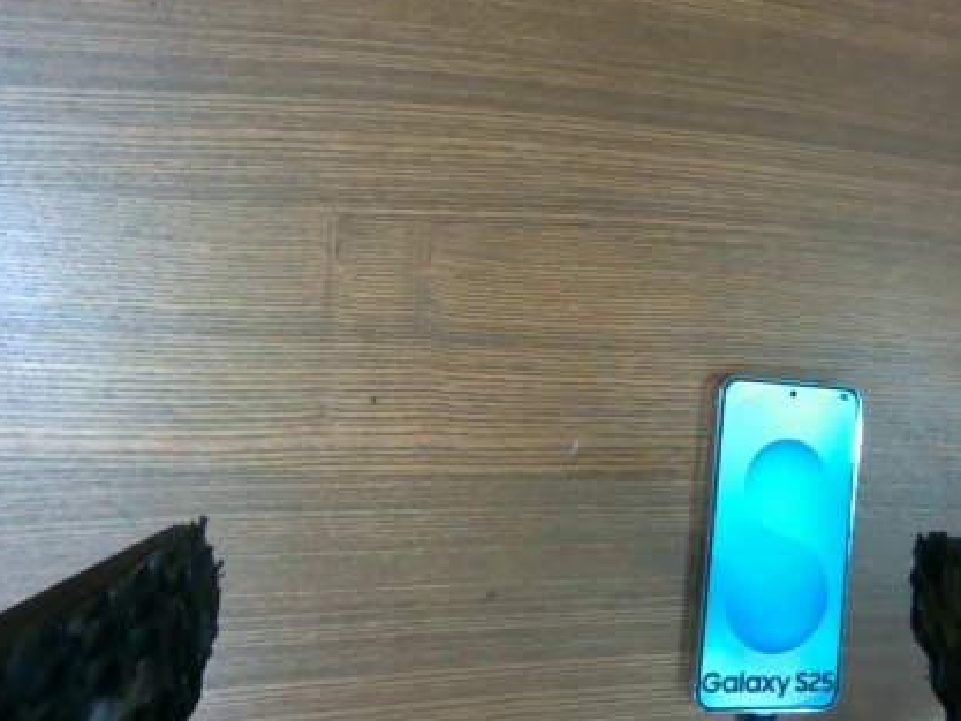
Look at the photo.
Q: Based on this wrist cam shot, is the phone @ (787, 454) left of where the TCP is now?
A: No
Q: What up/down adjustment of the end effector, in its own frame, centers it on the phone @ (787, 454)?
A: 134 millimeters down.
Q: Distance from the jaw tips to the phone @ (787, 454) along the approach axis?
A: Approx. 202 millimeters.
